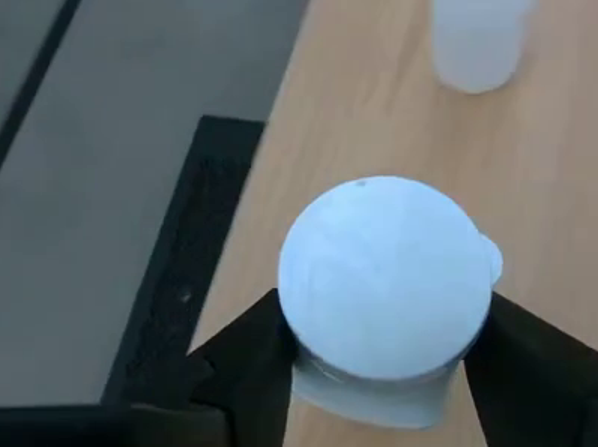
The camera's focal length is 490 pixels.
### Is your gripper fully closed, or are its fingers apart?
Your gripper is partly open, with its fingers apart on either side of an object.

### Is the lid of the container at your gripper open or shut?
It is shut.

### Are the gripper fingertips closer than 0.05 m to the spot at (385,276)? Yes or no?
yes

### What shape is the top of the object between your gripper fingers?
Its top is round, like a flat disc.

